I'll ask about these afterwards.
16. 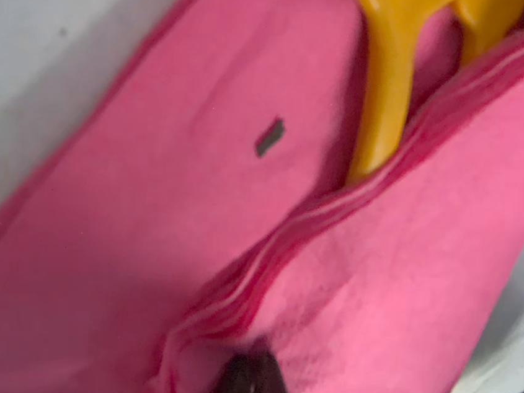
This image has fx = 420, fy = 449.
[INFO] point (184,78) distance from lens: 57 millimeters
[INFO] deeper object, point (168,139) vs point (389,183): point (389,183)
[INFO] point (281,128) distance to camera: 69 millimeters
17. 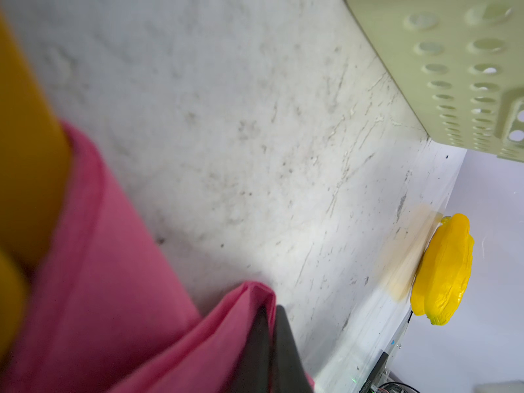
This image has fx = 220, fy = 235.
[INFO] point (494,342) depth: 471 millimeters
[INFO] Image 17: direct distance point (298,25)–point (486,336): 733 millimeters
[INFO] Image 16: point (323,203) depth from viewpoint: 80 millimeters
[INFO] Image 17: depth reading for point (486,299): 465 millimeters
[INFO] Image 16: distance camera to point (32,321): 66 millimeters
